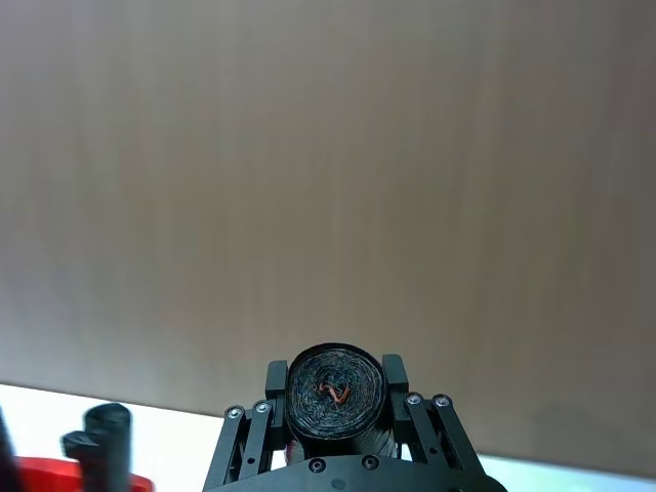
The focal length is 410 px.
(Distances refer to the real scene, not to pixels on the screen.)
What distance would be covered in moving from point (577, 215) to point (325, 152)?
25.4 centimetres

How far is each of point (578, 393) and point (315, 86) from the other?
0.448 meters

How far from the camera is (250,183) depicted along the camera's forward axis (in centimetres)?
43.8

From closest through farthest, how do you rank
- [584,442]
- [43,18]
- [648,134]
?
1. [648,134]
2. [43,18]
3. [584,442]

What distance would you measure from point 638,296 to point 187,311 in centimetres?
50.7

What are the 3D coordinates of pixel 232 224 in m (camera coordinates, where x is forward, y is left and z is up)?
(0.459, 0.107, 0.025)

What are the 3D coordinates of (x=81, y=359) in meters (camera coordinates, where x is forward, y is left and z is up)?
(0.571, 0.349, -0.161)

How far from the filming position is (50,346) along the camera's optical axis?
1.875ft

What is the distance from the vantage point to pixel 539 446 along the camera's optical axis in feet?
1.634

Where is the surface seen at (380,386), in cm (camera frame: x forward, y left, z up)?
(14.1, -1.9, -4.9)

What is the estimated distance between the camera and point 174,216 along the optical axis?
1.536ft

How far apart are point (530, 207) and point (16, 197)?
59.3cm

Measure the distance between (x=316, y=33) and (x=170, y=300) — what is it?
0.355m

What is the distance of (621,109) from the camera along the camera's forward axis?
1.147 feet

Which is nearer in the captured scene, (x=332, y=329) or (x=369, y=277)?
(x=369, y=277)

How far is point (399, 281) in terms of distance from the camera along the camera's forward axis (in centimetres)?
44.8

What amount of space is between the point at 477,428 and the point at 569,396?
115 mm

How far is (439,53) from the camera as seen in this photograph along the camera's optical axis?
1.180 feet

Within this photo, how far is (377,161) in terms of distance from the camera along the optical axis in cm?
40.5

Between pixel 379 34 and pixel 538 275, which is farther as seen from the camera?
pixel 538 275

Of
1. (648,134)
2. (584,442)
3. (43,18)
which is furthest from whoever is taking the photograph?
(584,442)

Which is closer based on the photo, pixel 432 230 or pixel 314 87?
pixel 314 87

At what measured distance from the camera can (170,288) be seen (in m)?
0.505
